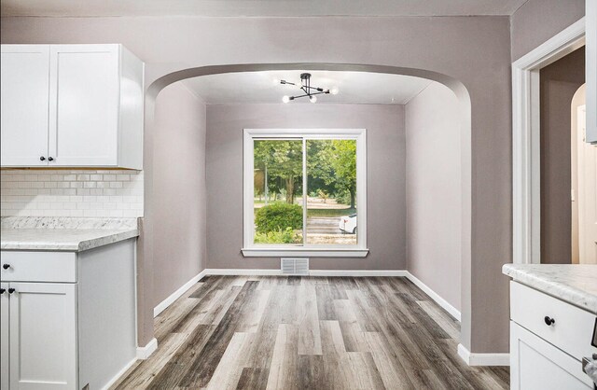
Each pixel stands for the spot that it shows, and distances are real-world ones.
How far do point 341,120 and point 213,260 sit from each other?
2.69m

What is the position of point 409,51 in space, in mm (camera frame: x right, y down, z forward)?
(788, -1012, 2734)

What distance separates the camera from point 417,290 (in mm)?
4691

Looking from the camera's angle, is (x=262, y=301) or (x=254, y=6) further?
(x=262, y=301)

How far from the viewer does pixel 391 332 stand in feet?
10.8

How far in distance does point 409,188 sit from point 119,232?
3.89m

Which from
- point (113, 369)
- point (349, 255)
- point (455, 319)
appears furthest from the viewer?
point (349, 255)

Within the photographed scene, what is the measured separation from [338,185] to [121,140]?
3.55 meters

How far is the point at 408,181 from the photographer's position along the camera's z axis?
5387mm

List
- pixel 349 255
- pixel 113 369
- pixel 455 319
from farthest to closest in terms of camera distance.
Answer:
pixel 349 255 → pixel 455 319 → pixel 113 369

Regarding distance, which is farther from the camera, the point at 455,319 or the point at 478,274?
the point at 455,319

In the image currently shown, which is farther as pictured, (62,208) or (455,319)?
(455,319)

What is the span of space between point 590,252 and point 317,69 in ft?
9.66

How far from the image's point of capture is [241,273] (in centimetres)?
546

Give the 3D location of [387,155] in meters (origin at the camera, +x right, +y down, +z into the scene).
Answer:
(1.26, -0.56, 5.46)

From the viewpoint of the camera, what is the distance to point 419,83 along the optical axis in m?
4.44

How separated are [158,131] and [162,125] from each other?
0.46ft

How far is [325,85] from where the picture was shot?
4539 mm

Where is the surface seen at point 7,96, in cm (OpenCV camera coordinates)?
(-184, -62, 245)

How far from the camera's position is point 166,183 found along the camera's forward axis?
156 inches

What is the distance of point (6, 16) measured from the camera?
2740mm

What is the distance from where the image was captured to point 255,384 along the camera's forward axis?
241cm

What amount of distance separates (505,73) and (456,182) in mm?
1196
